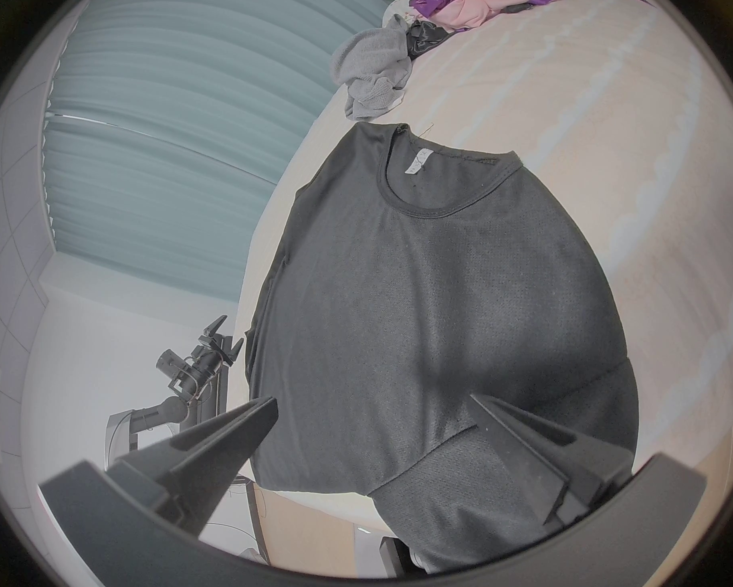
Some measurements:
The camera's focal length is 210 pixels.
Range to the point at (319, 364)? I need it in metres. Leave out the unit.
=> 0.229
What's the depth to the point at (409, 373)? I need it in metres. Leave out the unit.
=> 0.136
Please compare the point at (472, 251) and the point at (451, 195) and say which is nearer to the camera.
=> point at (472, 251)
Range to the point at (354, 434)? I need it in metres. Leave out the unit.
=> 0.159
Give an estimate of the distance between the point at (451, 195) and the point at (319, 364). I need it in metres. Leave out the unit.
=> 0.214
